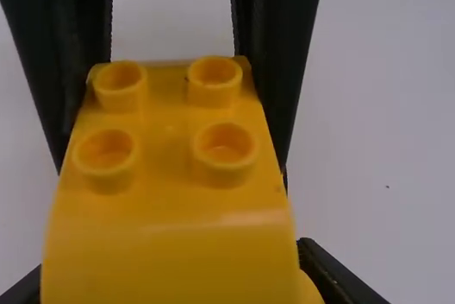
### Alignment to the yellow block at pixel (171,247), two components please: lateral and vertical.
left: 0.3cm, then up: 3.9cm

